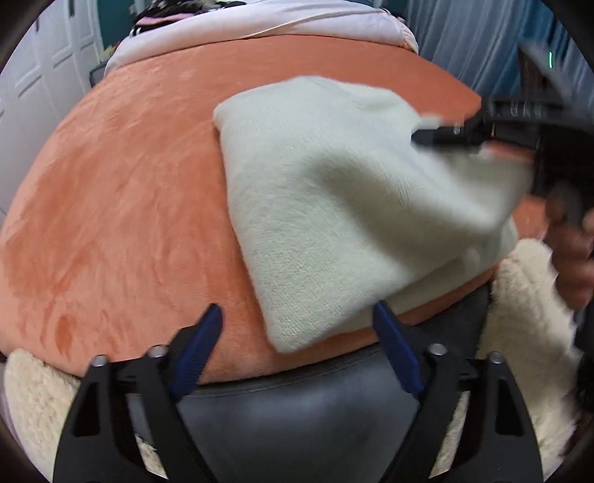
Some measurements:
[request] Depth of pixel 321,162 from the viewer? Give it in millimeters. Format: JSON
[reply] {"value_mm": 118}
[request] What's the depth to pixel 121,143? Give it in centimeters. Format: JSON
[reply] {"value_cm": 23.6}
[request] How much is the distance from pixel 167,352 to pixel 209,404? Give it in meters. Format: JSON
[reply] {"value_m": 0.097}
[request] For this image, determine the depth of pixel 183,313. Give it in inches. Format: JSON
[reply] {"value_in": 5.6}
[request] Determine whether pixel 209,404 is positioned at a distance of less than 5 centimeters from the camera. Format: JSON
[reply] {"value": false}
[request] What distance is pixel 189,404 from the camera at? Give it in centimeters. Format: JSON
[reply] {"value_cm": 12.2}
